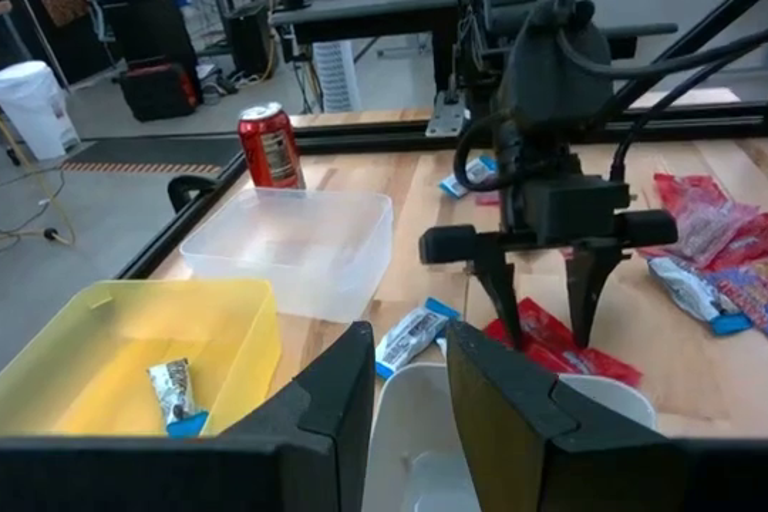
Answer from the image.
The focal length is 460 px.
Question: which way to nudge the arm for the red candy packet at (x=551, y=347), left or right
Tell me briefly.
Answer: Hmm, right.

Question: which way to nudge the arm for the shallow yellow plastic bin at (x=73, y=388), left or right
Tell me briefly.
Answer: Hmm, left.

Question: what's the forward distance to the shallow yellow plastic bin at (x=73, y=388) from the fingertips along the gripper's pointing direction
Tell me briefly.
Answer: Still 233 mm.

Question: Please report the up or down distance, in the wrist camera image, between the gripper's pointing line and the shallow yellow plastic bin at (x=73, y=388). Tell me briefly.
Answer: Moving 182 mm down aligns it.

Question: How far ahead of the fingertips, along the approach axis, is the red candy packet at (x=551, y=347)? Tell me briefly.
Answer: 218 mm ahead.

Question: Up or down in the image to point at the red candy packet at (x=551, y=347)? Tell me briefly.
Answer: It's down.

